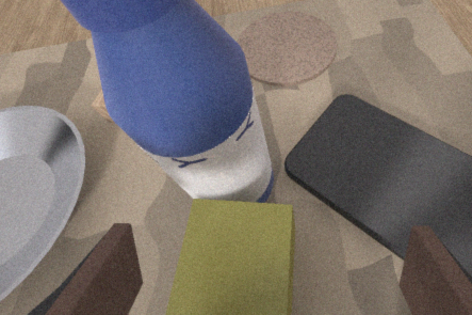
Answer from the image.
**Determine if the end effector, advanced 0.01 m along its pointing direction, would still be short of the cube at (236, 260).**
yes

**Q: in the gripper's frame, how should the end effector translate to align with the coaster at (288, 48)? Answer in metres. A rough figure will do.**
right 0.01 m and up 0.04 m

**Compute the displacement from the fingertips to the bottle at (163, 61) in the end-effector frame. Answer in metres. A rough figure will do.**
left 0.03 m, up 0.06 m and forward 0.01 m

**Approach-axis distance from fingertips to the phone at (457, 202), please. Answer in metres. A rough figure will do.**
0.06 m

